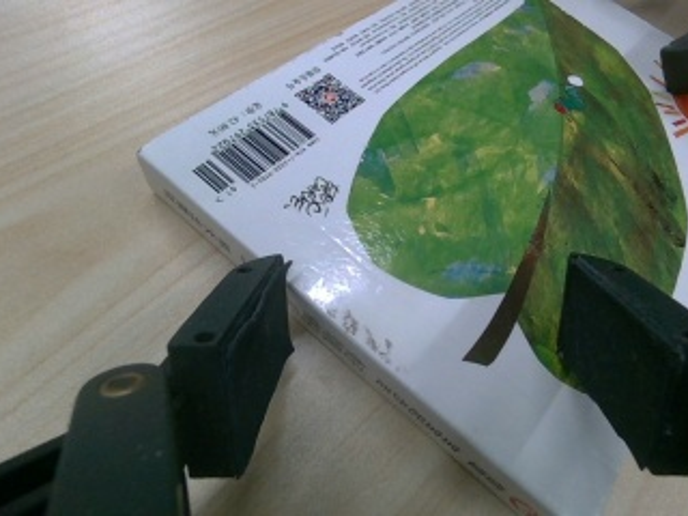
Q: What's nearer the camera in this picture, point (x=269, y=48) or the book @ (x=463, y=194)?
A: The book @ (x=463, y=194) is the nearer one.
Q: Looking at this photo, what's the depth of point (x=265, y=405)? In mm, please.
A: Looks like 80 mm.
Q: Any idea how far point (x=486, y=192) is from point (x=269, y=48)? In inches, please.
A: roughly 3.8 in
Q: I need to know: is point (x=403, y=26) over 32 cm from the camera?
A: no
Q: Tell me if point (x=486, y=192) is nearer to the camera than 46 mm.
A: no
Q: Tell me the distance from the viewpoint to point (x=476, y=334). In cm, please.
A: Point (x=476, y=334) sits about 8.9 cm away.
